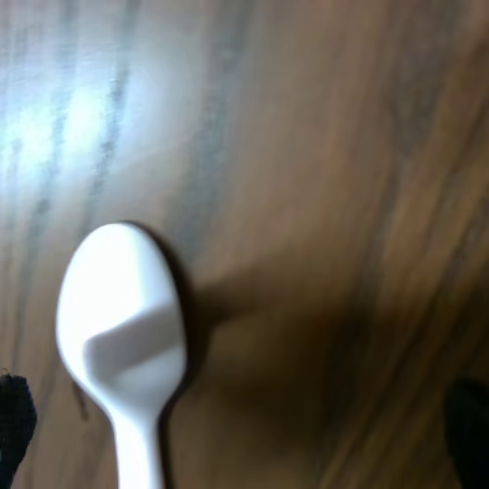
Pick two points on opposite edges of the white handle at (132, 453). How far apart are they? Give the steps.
Physical span ≈ 1.3 cm
Opposite edges: (117, 455), (159, 451)
Apparent span = sqrt((159 - 117)^2 + (455 - 451)^2) = 42 px
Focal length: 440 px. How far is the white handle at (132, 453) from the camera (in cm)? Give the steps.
Distance = focal length * physical span / apparent span = 440 * 1.3 / 42 = 13.6 cm
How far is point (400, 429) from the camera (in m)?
0.116
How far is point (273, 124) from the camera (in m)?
0.098
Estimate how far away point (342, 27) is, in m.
0.090
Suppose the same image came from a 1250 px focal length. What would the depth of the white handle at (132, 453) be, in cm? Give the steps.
Distance = focal length * physical span / apparent span = 1250 * 1.3 / 42 = 38.7 cm
